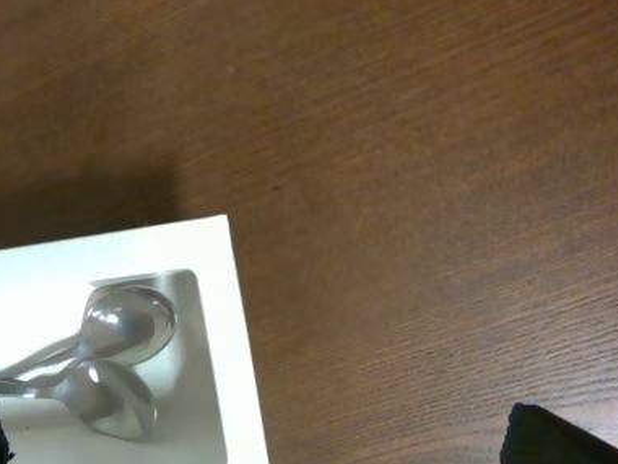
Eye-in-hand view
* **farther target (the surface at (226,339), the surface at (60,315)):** The surface at (60,315).
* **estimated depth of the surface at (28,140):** 279 mm.
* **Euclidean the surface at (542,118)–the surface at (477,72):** 39 mm.
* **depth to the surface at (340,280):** 279 mm.
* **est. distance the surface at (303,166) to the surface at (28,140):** 154 mm.
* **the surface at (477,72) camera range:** 274 mm.
